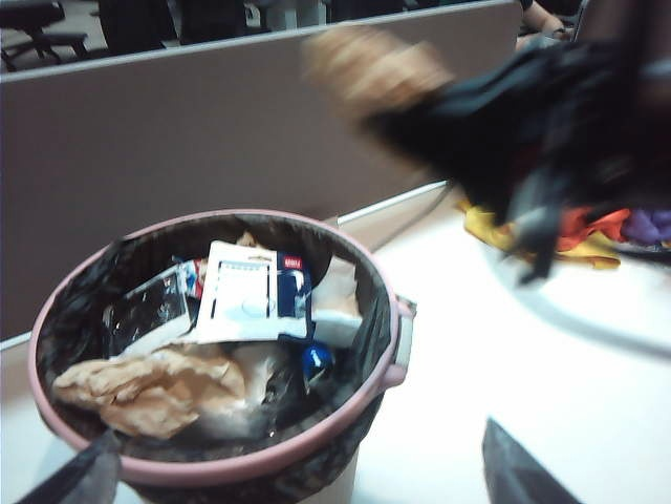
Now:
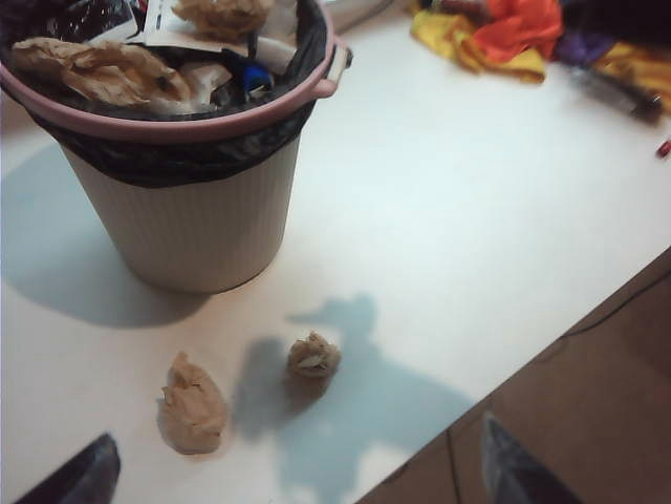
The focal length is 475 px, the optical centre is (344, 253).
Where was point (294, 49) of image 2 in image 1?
[356, 322]
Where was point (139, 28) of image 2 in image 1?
[192, 324]
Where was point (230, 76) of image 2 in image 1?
[287, 357]
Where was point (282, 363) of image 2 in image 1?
out of view
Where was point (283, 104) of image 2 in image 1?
[348, 412]
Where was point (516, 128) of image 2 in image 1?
[601, 324]
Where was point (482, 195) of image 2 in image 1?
[581, 416]
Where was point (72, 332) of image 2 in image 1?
out of view
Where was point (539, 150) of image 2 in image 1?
[634, 349]
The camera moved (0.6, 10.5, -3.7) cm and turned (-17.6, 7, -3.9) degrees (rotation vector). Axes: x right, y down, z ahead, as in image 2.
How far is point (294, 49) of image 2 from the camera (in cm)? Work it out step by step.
Same point in image 1: (356, 322)
Lens distortion: small
Without the rotation = (356, 322) rotated by (17.6, -7, 3.9) degrees = (298, 173)
Disparity in y = 173 - 49 = 124 px
Pixels from centre = 173 - 253 = -80 px
Depth = (focal length · move down - pixels from centre · move ahead) / disparity = (475 · 10.5 - (-80) · (-3.7)) / 124 = (4987.5 - 296) / 124 = 4691.5 / 124 = 37.8 cm
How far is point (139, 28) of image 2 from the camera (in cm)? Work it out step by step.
Same point in image 1: (192, 324)
Lens distortion: small
Without the rotation = (192, 324) rotated by (17.6, -7, 3.9) degrees = (124, 163)
Disparity in y = 163 - 28 = 135 px
Pixels from centre = 163 - 253 = -90 px
Depth = (focal length · move down - pixels from centre · move ahead) / disparity = (475 · 10.5 - (-90) · (-3.7)) / 135 = (4987.5 - 333) / 135 = 4654.5 / 135 = 34.5 cm
